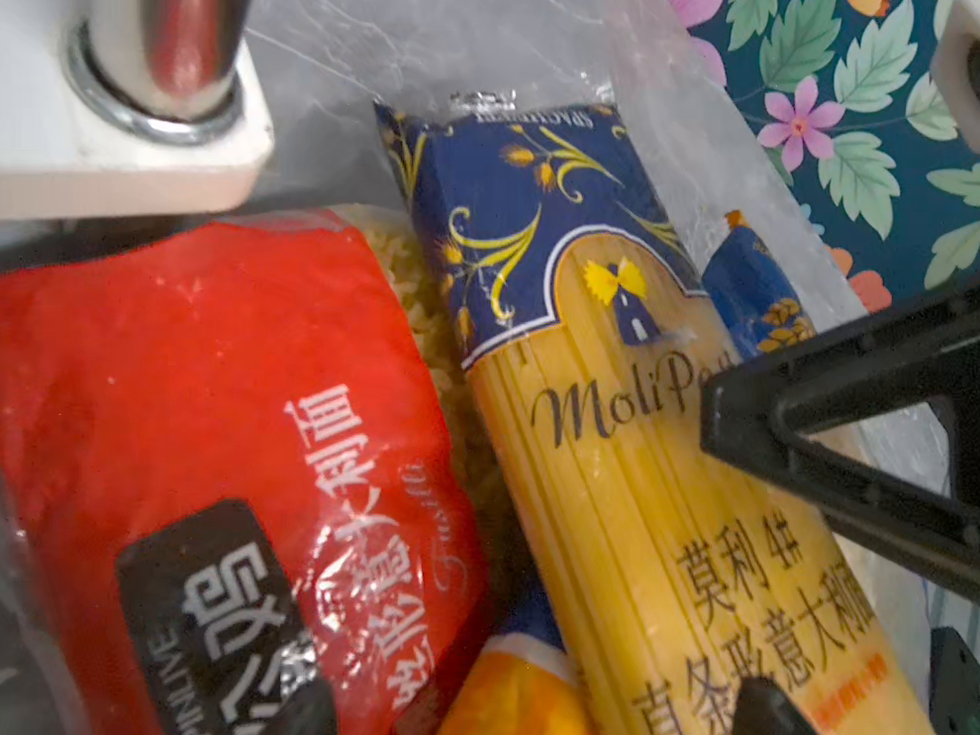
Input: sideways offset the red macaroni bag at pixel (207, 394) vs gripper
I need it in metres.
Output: Left: 0.063 metres.
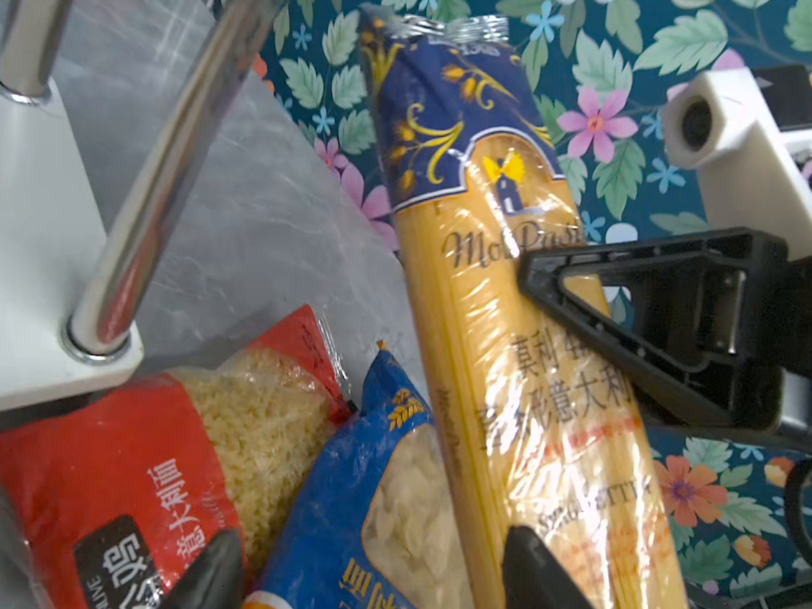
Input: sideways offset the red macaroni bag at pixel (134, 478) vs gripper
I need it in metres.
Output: Left: 0.109 metres.
